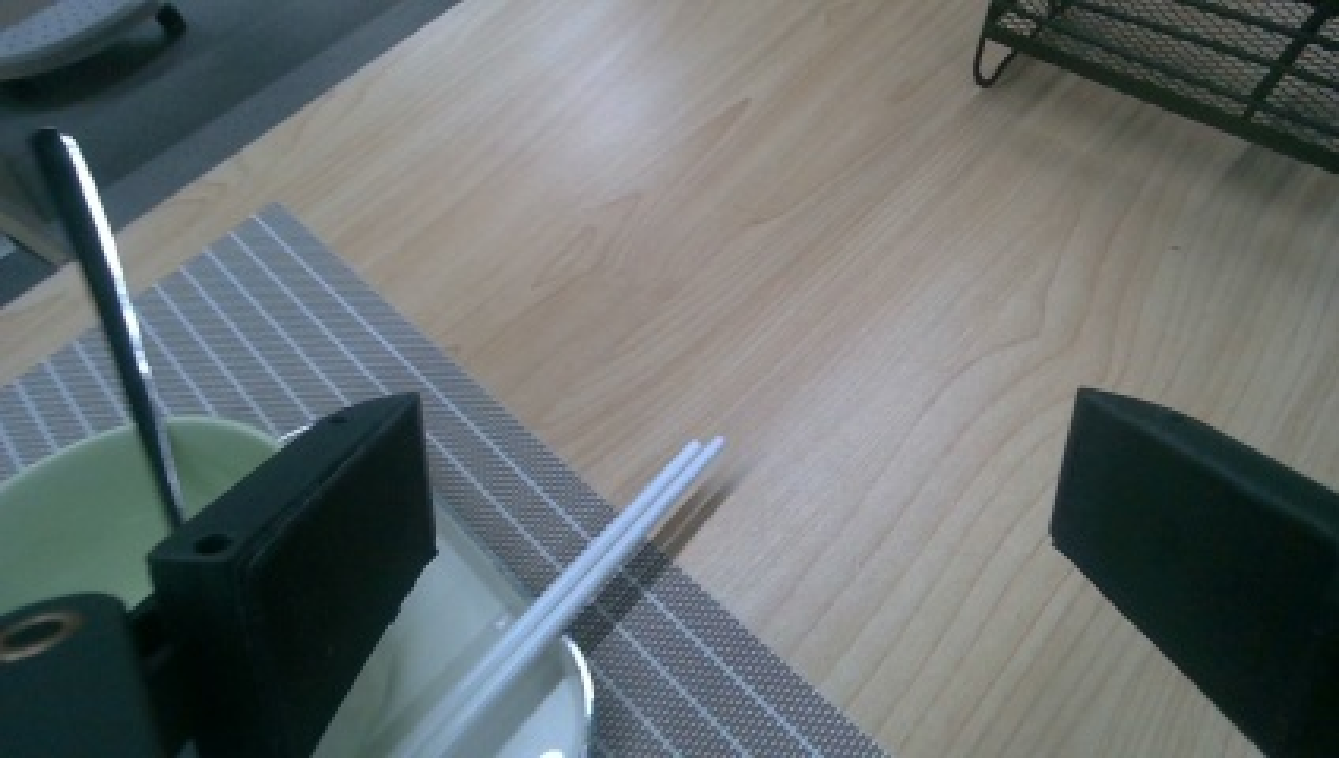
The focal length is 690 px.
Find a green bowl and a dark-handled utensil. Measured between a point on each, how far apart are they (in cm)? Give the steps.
Green bowl: pixel (80, 513), depth ≈ 18.2 cm
Dark-handled utensil: pixel (61, 162), depth ≈ 16.3 cm
Gap in the image plane ≈ 8.9 cm
Depth gap = 18.2 − 16.3 = 1.9 cm
Straight-line distance = √(gap in the image plane² + depth gap²) = √(8.9² + 1.9²) = 9.1 cm
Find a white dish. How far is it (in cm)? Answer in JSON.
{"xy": [462, 607], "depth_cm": 20.9}
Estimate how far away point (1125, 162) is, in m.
0.267
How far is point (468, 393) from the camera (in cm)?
25.2
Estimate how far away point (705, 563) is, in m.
0.210
